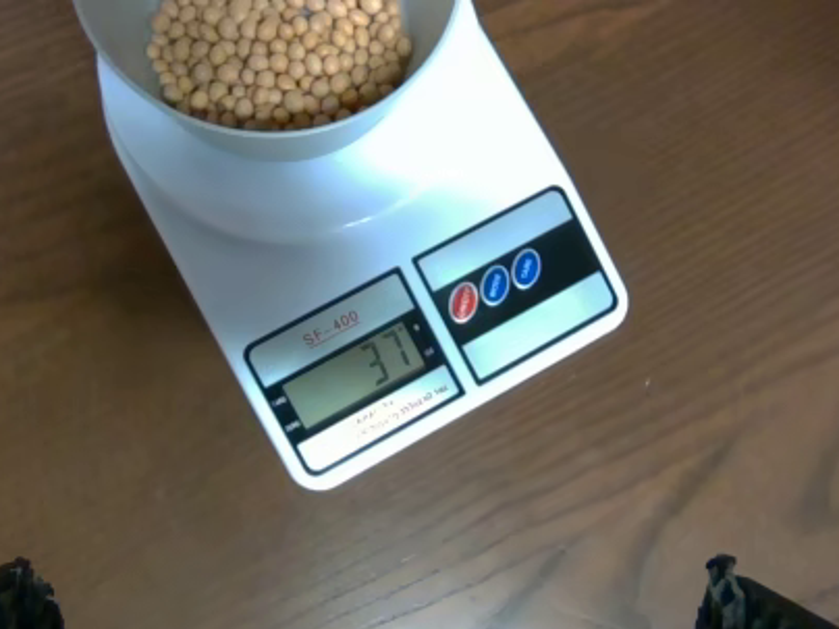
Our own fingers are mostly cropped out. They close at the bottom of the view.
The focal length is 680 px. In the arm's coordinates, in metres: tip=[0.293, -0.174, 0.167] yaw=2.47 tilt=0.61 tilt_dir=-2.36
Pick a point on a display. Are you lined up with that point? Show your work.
Display: at (383, 360)
Going straight down, the gripper lands at: (341, 525)
Offset right in the image ≈ 0.014 m
Offset up in the image ≈ 0.064 m
Image right, in the arm's axes = (cos(yaw), sin(yaw)) = (cos(2.47), sin(2.47)) = (-0.783, 0.622)
Image up, in the arm's axes = (-sin(yaw), cos(yaw)) = (-0.622, -0.783)
Move = offset right × image right + offset up × image up = 0.014 × (-0.783, 0.622) + 0.064 × (-0.622, -0.783) = (-0.051, -0.041) m
New position = tip + move = (0.293, -0.174) + (-0.051, -0.041) = (0.242, -0.215) m
Length of the move = √((-0.051)² + (-0.041)²) = 0.065 m
Lined up (within 0.02 m)? 0.065 ≥ 0.02, so no
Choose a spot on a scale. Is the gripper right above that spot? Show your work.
Scale: at (397, 268)
Going straight down, the gripper lands at: (341, 525)
Offset right in the image ≈ 0.019 m
Offset up in the image ≈ 0.098 m
Image right, in the arm's axes = (cos(yaw), sin(yaw)) = (cos(2.47), sin(2.47)) = (-0.783, 0.622)
Image up, in the arm's axes = (-sin(yaw), cos(yaw)) = (-0.622, -0.783)
Move = offset right × image right + offset up × image up = 0.019 × (-0.783, 0.622) + 0.098 × (-0.622, -0.783) = (-0.076, -0.065) m
New position = tip + move = (0.293, -0.174) + (-0.076, -0.065) = (0.217, -0.239) m
Length of the move = √((-0.076)² + (-0.065)²) = 0.100 m
Lined up (within 0.02 m)? 0.100 ≥ 0.02, so no
